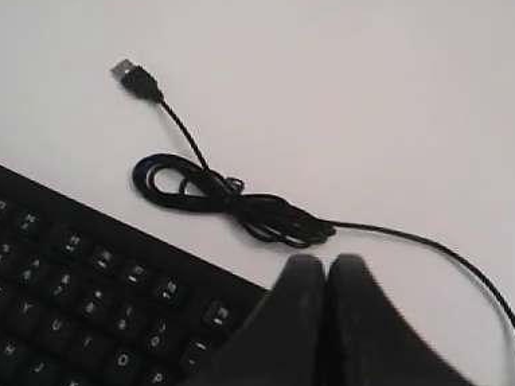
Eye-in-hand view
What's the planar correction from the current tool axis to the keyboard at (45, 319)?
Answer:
It's 12.7 cm to the left and 10.9 cm down.
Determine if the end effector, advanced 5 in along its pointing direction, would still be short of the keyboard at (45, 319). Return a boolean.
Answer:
true
